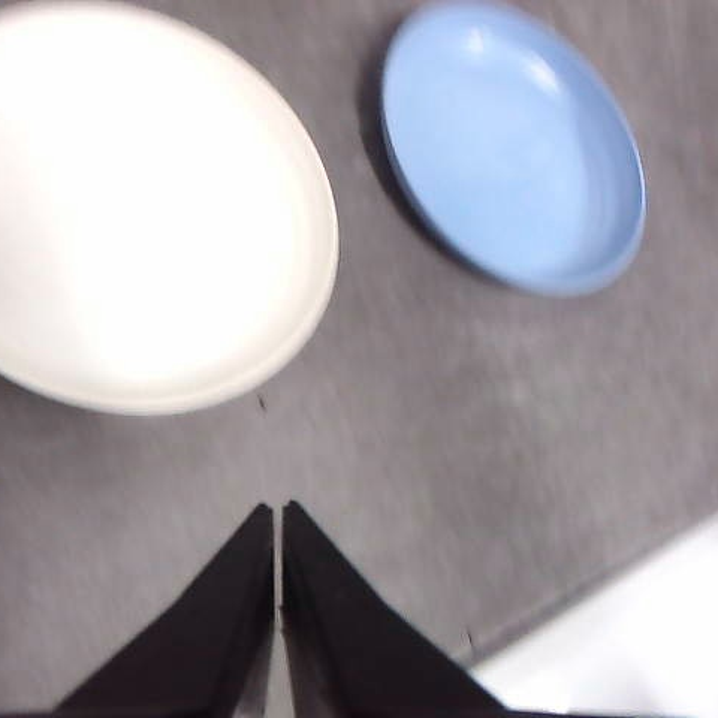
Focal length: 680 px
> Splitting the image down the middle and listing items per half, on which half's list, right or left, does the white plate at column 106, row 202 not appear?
right
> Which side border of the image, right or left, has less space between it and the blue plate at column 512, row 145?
right
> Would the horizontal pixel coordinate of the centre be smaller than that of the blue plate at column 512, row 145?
yes
